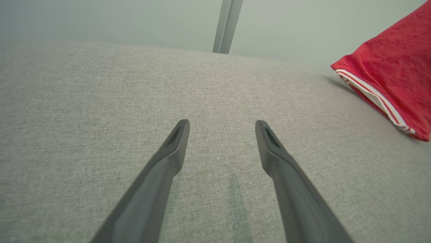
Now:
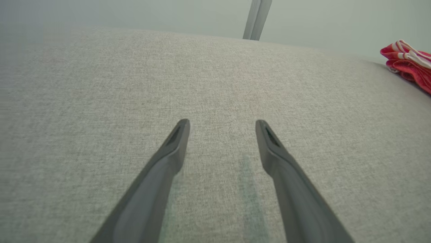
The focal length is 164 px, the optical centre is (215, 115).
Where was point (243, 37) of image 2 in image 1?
[213, 50]
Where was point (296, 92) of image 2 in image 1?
[246, 106]
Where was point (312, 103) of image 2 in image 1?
[260, 117]
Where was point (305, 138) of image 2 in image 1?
[247, 153]
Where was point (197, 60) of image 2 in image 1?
[150, 77]
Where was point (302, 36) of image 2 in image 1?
[269, 48]
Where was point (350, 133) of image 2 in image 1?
[293, 144]
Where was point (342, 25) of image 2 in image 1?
[305, 38]
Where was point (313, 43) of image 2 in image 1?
[280, 55]
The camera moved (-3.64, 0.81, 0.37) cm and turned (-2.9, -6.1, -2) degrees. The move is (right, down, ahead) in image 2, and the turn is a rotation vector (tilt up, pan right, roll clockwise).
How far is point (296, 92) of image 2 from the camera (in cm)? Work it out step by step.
In image 1: (246, 106)
Lens distortion: small
Without the rotation = (246, 106) rotated by (2.9, 6.1, 2) degrees = (265, 99)
Disparity in x = 265 - 296 = -31 px
Pixels from centre = 265 - 215 = 50 px
Depth = (focal length · move right - pixels from centre · move ahead) / disparity = (164 · (-3.64) - 50 · 0.37) / (-31) = (-596.96 - 18.5) / (-31) = -615.46 / (-31) = 19.9 cm
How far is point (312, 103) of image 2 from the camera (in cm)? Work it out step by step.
In image 1: (260, 117)
Lens distortion: small
Without the rotation = (260, 117) rotated by (2.9, 6.1, 2) degrees = (279, 111)
Disparity in x = 279 - 312 = -33 px
Pixels from centre = 279 - 215 = 64 px
Depth = (focal length · move right - pixels from centre · move ahead) / disparity = (164 · (-3.64) - 64 · 0.37) / (-33) = (-596.96 - 23.68) / (-33) = -620.64 / (-33) = 18.8 cm
